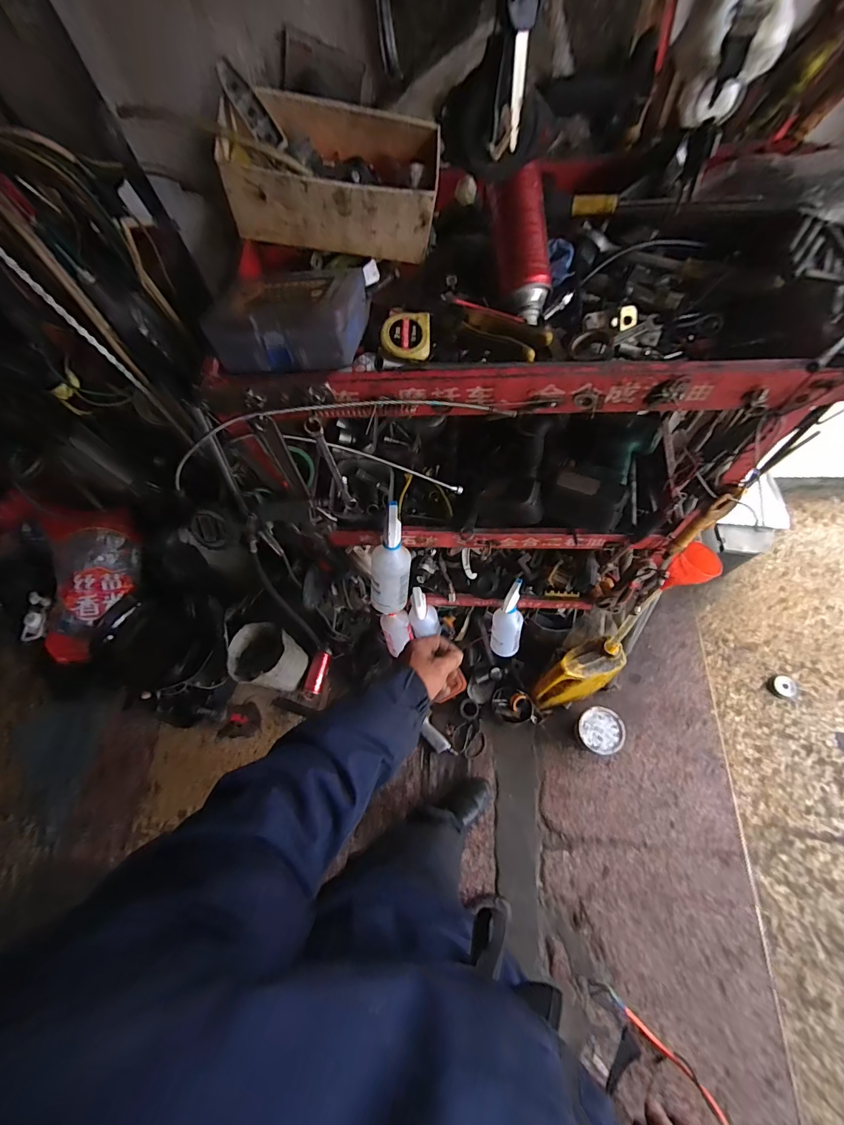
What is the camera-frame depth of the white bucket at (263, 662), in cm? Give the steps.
Edges: (227, 658), (308, 658)
Actual span parallel to the image plane ≈ 25.2 cm
Span in pixels = 308 - 227 = 81 px
Focal length ≈ 430 px
Distance from the camera = focal length × actual span / span in pixels = 430 × 25.2 / 81 = 133.8 cm
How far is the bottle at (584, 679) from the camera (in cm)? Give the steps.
Edges: (531, 697), (624, 651)
Actual span parallel to the image plane ≈ 29.4 cm
Span in pixels = √((624 - 531)² + (697 - 651)²) = 104 px
Distance from the camera = focal length × actual span / span in pixels = 430 × 29.4 / 104 = 121.6 cm
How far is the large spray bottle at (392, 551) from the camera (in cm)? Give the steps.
Edges: (393, 502), (388, 614)
Actual span parallel to the image plane ≈ 20.6 cm
Span in pixels = √((393 - 388)² + (614 - 502)²) = 112 px
Distance from the camera = focal length × actual span / span in pixels = 430 × 20.6 / 112 = 79.1 cm
